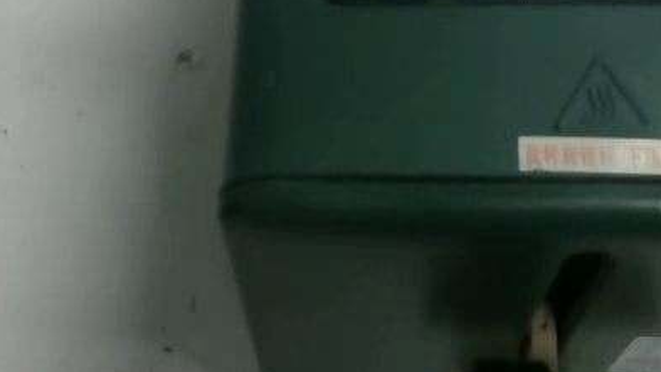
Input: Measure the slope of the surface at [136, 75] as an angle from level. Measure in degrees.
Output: 0°
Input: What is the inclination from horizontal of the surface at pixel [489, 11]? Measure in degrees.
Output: 4°
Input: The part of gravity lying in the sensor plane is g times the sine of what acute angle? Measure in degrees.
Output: 25°
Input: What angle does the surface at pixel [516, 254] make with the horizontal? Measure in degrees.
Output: 89°
